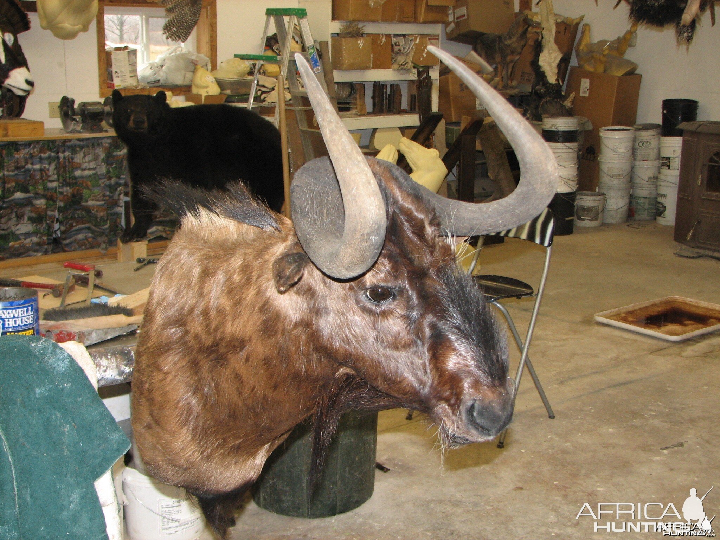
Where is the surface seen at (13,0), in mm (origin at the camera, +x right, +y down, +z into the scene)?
(-2928, -2277, 5809)

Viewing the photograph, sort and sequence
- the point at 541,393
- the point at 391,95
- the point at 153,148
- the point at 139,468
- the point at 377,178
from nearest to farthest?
the point at 377,178, the point at 139,468, the point at 541,393, the point at 153,148, the point at 391,95

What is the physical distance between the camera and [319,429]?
58.9 inches

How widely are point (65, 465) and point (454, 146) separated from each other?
5.77 metres

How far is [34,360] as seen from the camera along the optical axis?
52.0 inches

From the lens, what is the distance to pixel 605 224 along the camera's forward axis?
27.6ft

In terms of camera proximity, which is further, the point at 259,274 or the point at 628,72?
the point at 628,72

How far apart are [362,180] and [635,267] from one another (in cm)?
597

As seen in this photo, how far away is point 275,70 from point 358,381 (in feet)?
19.8

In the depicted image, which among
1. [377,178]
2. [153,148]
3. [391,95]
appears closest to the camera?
[377,178]

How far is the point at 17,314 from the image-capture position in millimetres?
1650

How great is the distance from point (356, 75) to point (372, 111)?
0.85m

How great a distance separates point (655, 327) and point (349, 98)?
4.21 meters

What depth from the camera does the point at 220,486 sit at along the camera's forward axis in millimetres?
1500

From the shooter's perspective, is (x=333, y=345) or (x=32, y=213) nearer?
(x=333, y=345)

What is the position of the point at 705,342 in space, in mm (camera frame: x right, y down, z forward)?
(2388, 504, 4742)

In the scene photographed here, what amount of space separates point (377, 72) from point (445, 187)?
1.54 meters

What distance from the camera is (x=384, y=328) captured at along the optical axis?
51.9 inches

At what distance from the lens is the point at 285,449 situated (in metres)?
2.40

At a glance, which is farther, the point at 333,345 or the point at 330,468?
the point at 330,468

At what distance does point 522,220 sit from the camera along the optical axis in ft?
4.55

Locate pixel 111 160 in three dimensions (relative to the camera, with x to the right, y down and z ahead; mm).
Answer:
(-2286, -1011, 6320)

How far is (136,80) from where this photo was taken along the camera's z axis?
673cm
